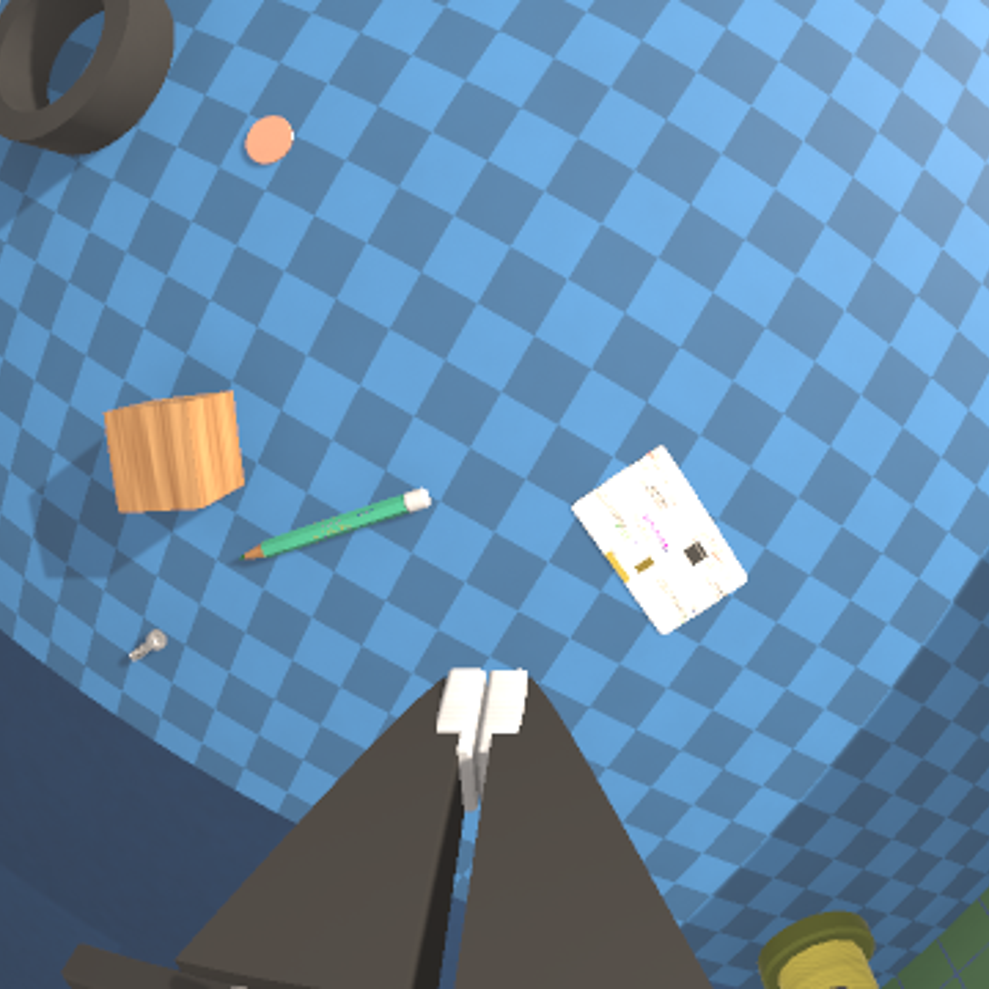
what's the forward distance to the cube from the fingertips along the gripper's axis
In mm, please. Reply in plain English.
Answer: The cube is 160 millimetres ahead.
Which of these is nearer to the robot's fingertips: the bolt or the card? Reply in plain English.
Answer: I'd say the card.
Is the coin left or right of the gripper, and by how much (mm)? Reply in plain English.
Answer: Best guess: 127 millimetres to the left.
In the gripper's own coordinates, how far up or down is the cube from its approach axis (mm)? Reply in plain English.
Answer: Approximately 17 millimetres up.
